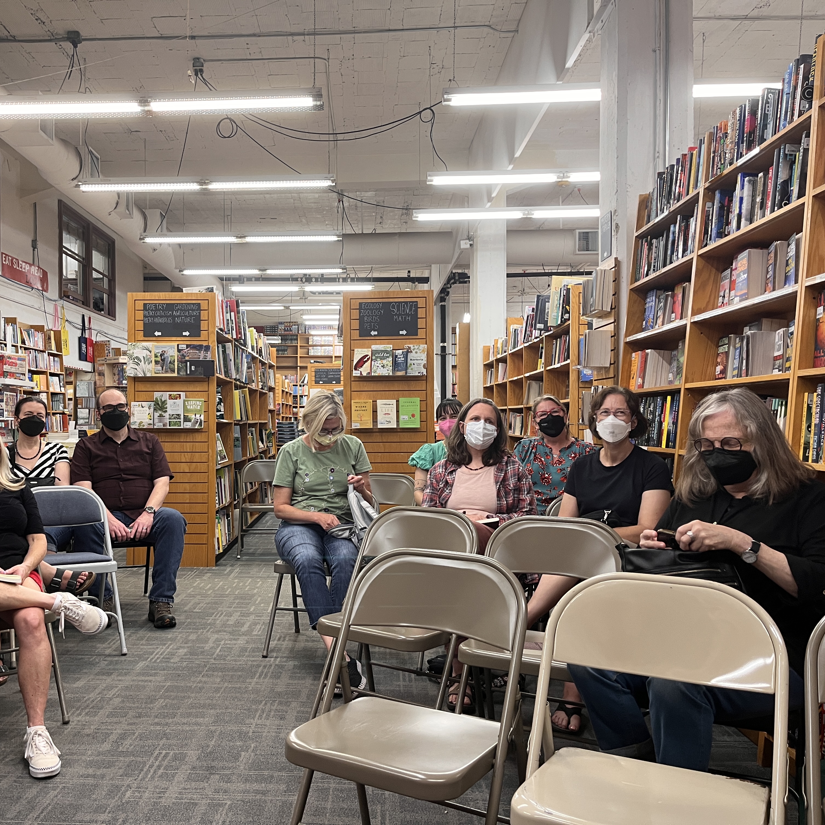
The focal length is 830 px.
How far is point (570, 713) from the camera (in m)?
3.00
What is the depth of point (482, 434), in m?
3.44
